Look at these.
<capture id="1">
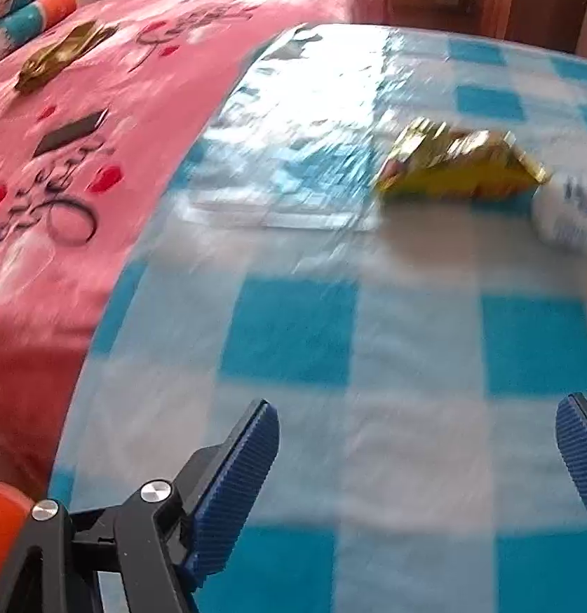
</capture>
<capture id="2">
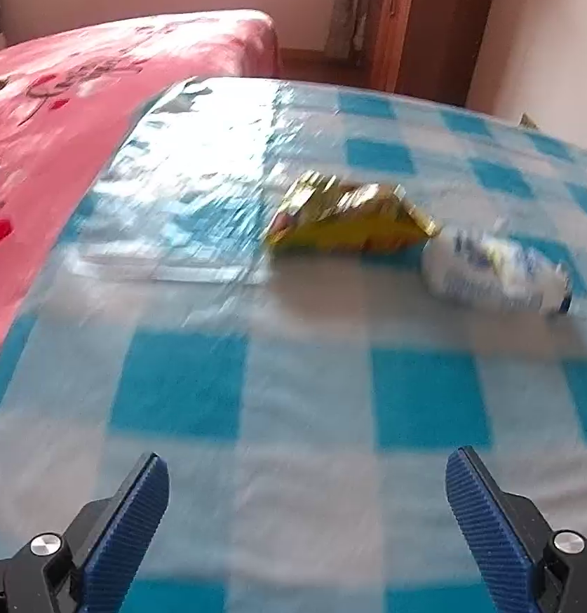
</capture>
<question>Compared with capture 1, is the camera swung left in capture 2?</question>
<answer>No.</answer>
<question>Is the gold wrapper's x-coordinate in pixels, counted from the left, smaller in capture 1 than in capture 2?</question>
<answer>No.</answer>
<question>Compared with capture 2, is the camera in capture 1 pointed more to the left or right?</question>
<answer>Left.</answer>
